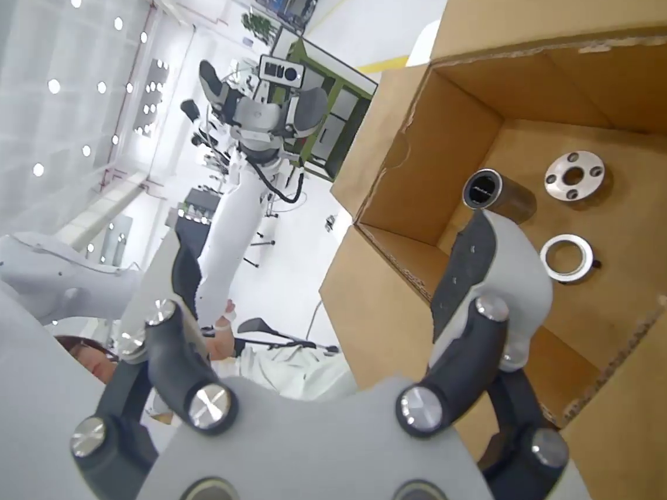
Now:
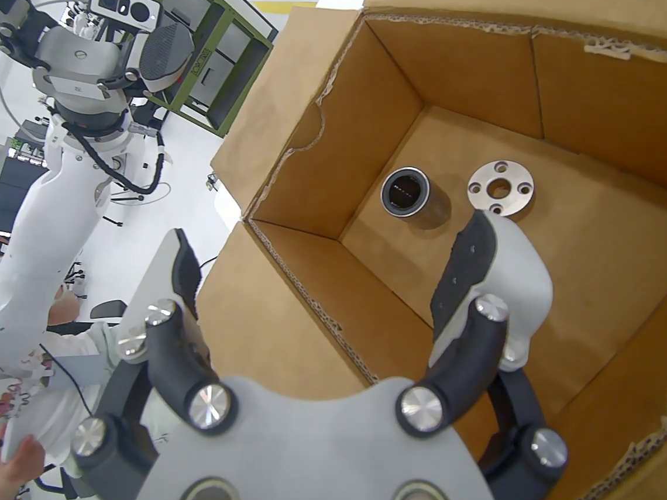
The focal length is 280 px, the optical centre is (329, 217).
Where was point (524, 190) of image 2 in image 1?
[597, 173]
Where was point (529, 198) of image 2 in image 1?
[601, 180]
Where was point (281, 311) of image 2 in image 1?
[382, 278]
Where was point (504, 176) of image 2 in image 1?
[576, 164]
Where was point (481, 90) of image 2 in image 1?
[537, 97]
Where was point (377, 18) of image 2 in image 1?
[440, 65]
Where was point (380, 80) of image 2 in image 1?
[454, 107]
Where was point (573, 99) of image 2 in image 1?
[601, 86]
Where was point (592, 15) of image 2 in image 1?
[578, 27]
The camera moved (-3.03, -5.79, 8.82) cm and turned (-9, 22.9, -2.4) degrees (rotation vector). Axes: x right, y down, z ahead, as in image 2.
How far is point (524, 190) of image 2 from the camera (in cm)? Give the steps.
Match in image 1: (597, 173)
Lens distortion: too large to triangulate
Estimated depth: about 26.5 cm
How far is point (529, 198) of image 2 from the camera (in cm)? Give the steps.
Match in image 1: (601, 180)
Lens distortion: too large to triangulate
Estimated depth: about 25.2 cm
